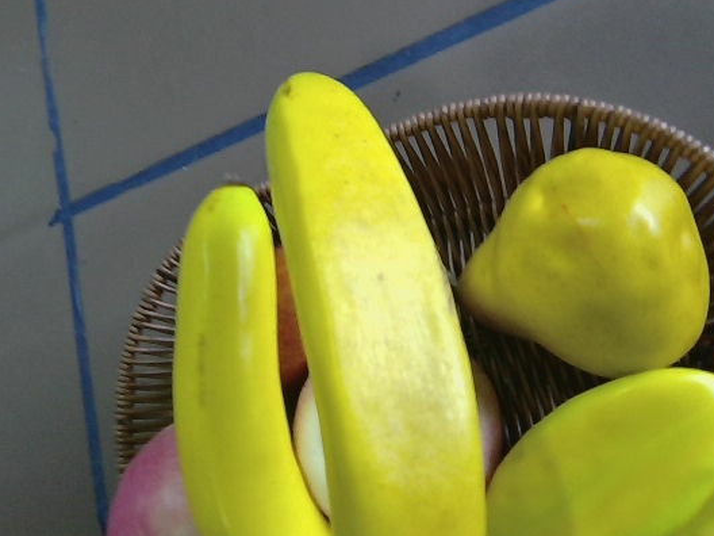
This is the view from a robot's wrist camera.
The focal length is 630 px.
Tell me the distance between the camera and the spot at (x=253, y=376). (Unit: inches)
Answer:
~8.9 inches
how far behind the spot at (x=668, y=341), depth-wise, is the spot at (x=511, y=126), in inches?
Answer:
~2.2 inches
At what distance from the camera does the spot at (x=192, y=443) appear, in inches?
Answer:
~8.8 inches
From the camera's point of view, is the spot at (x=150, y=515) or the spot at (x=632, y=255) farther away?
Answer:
The spot at (x=150, y=515)
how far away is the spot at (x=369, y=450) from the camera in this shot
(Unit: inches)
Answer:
~4.4 inches
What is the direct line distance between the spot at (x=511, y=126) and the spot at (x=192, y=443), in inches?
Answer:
~6.8 inches
